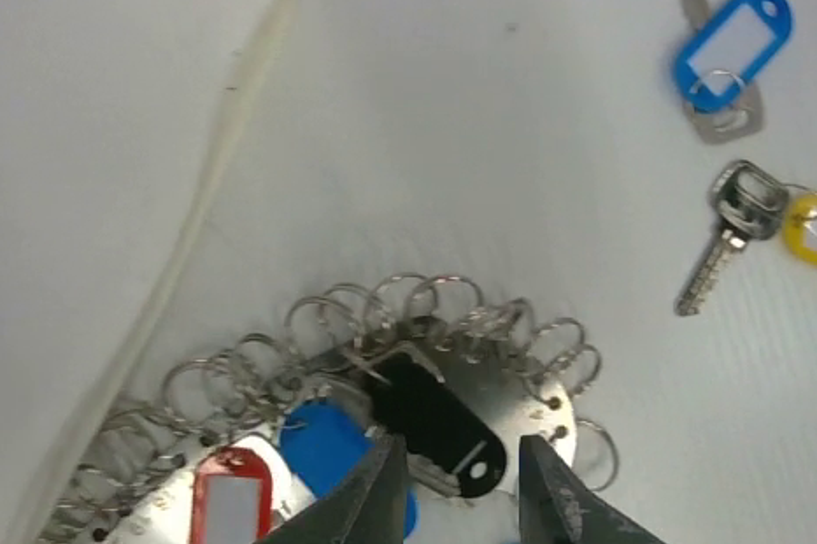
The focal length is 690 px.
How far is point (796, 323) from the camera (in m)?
0.22
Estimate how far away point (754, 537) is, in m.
0.22
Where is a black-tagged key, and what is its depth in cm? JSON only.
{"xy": [418, 408], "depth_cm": 19.6}
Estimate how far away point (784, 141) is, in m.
0.22
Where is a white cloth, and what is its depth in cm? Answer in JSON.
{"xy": [79, 78], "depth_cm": 17.1}
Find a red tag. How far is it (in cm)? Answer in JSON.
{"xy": [232, 509], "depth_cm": 19.3}
